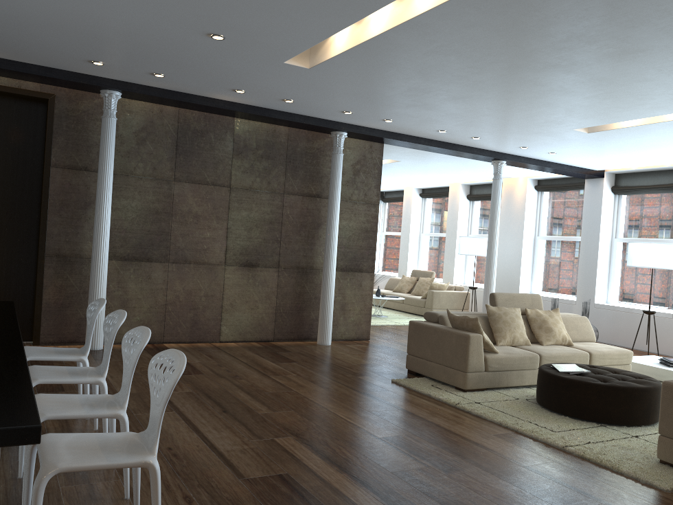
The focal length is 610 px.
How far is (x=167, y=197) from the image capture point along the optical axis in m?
7.46

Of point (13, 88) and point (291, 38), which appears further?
point (13, 88)

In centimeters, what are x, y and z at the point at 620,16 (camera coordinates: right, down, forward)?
(188, -156, 401)

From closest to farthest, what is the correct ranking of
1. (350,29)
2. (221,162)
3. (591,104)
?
(350,29) → (591,104) → (221,162)

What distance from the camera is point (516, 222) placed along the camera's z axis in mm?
12457

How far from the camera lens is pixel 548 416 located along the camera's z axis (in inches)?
206

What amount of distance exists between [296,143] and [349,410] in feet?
14.1

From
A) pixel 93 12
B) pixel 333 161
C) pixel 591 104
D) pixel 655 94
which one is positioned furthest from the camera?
pixel 333 161

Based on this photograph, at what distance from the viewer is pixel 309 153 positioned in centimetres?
836

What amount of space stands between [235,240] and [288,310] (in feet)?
4.02

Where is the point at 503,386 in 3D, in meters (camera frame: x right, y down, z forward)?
(1.69, 1.35, 6.14)

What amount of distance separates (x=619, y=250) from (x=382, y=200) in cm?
769

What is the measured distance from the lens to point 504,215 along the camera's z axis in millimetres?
12779

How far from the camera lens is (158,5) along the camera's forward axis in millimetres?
4443

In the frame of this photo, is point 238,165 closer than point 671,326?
Yes

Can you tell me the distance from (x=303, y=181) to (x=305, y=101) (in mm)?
1499

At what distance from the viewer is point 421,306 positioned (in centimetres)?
1268

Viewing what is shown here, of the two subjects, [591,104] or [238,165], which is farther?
[238,165]

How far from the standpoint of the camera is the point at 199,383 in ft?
18.4

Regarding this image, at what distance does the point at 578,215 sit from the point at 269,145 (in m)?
6.57

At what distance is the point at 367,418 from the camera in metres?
4.83

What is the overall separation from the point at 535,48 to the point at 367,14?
4.62 ft

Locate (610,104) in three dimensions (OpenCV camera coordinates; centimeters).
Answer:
(281, -152, 623)
